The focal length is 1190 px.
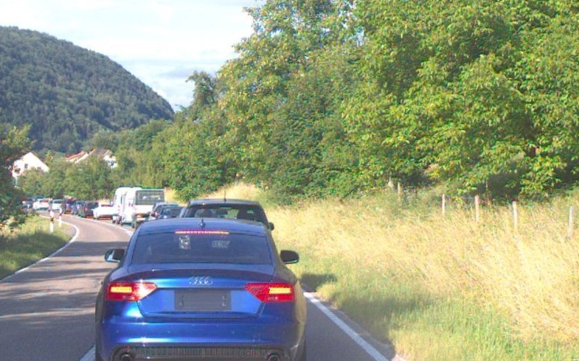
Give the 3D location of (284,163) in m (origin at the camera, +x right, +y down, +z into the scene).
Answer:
(-0.26, -0.79, 57.81)

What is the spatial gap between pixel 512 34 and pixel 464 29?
2.40 metres

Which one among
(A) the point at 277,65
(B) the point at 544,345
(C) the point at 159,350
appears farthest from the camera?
(A) the point at 277,65

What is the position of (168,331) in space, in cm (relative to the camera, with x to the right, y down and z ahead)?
(-94, 113, 927)

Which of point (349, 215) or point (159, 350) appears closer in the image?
point (159, 350)

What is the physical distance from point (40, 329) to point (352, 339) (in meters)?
3.85

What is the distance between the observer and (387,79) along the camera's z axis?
33001 mm

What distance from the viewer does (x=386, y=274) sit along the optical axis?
72.1ft

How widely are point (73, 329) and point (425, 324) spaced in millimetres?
4329

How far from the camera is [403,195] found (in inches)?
1556

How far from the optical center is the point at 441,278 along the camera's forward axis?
62.5 ft

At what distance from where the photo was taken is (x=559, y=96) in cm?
2953

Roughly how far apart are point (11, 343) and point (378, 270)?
1105 cm

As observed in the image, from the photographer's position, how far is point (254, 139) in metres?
67.7

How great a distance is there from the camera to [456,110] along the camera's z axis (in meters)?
29.7

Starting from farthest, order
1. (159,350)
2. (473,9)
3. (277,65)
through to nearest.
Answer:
(277,65)
(473,9)
(159,350)

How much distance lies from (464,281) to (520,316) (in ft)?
16.7

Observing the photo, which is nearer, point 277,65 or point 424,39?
point 424,39

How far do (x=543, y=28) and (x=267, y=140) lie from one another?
28.2 meters

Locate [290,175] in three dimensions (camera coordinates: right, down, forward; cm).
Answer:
(9, -23, 5822)

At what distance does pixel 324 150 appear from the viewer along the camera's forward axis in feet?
155

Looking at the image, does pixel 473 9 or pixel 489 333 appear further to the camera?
pixel 473 9

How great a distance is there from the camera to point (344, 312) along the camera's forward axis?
17.7 m
